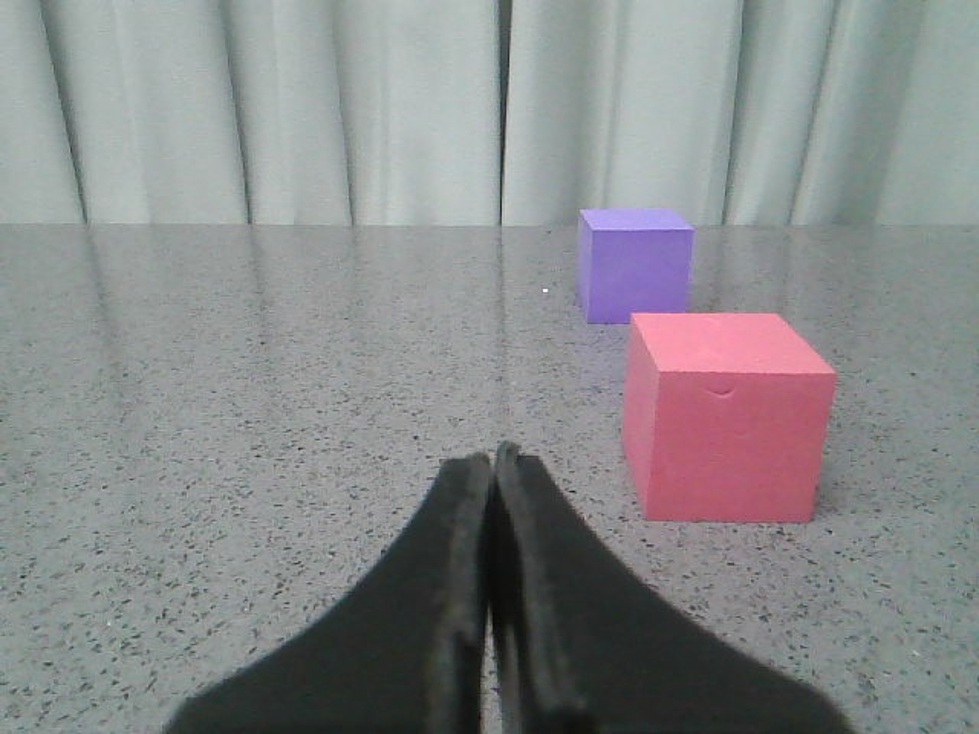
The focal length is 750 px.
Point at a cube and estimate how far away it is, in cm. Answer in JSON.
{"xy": [728, 390], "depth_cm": 25.5}
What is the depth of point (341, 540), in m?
0.266
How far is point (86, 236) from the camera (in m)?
0.688
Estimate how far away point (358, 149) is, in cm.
71.7
